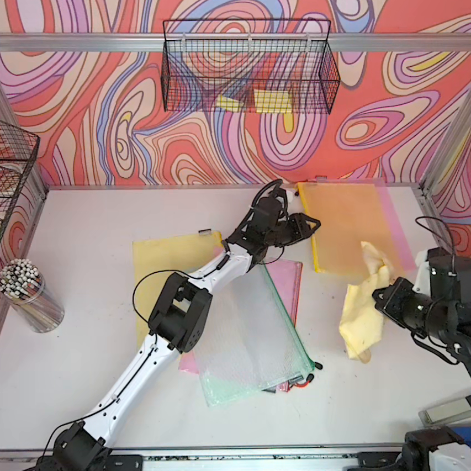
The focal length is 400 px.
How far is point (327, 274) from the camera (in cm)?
102.7
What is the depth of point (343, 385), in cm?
86.2
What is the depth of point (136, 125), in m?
1.111
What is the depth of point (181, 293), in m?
0.780
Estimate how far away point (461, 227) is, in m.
1.112
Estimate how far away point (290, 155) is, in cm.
119.6
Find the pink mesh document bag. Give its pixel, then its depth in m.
(408, 256), 1.076 m
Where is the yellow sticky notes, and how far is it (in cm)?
(267, 102), 84.5 cm
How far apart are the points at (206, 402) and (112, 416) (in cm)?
22.2
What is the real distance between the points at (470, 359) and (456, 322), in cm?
5.5
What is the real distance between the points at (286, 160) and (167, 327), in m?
0.660
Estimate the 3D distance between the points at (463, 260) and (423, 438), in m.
0.321
